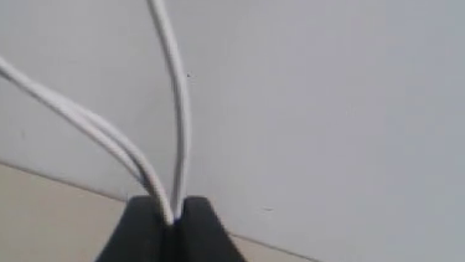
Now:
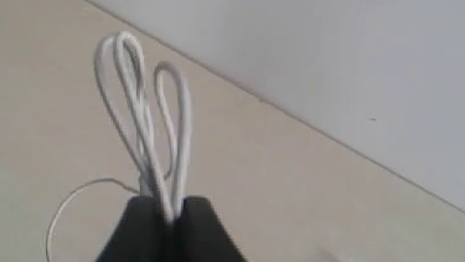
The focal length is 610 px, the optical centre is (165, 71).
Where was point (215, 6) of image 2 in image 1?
[104, 142]
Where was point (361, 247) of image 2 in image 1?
out of view
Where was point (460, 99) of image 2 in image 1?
[340, 182]
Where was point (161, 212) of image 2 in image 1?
on the gripper
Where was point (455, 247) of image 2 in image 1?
out of view
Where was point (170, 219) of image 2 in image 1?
on the gripper
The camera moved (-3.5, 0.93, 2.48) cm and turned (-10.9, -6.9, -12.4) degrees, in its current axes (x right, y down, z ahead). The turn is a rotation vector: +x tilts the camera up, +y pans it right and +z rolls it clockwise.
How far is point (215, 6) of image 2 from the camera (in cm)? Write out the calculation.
In image 1: (104, 142)
Lens distortion: small
Corrected for the turn = (104, 142) rotated by (10.9, 6.9, 12.4) degrees = (176, 20)
Shift in x = 176 - 215 = -39 px
Pixels from centre = 176 - 165 = 11 px
Depth = (focal length * move right - pixels from centre * move ahead) / shift = (610 * (-3.5) - 11 * 2.48) / (-39) = (-2135 - 27.28) / (-39) = -2162.28 / (-39) = 55.4 cm
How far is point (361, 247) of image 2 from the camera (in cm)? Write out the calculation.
In image 1: out of view, so can't triangulate
Depth by eye: about 49.4 cm
